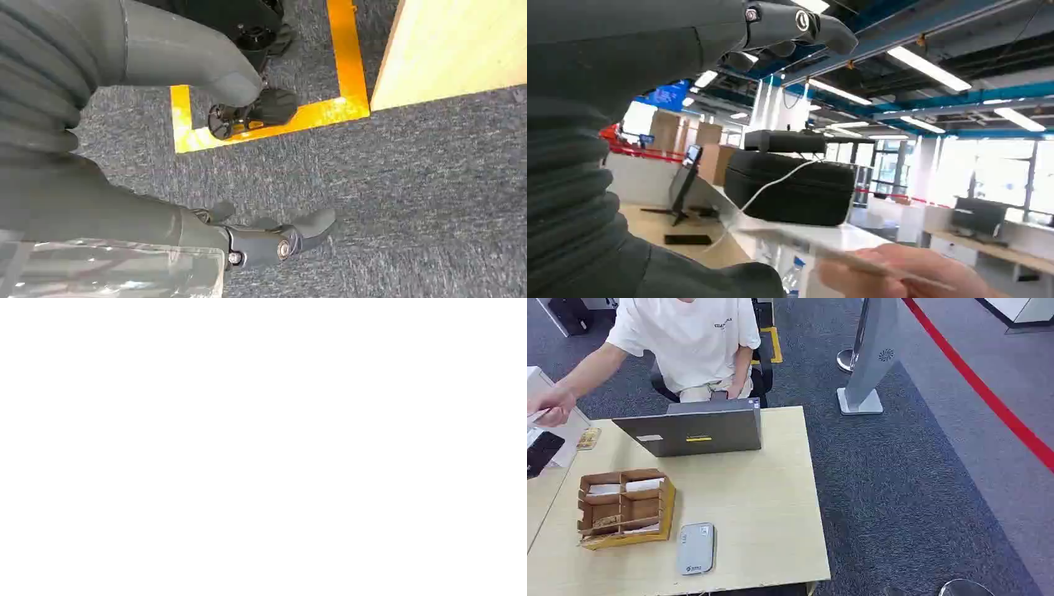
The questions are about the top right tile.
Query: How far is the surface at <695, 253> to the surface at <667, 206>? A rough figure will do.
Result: The distance is about 0.65 meters.
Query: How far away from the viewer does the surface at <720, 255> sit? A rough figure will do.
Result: It's about 0.91 meters away.
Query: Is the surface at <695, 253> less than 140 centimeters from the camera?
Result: Yes.
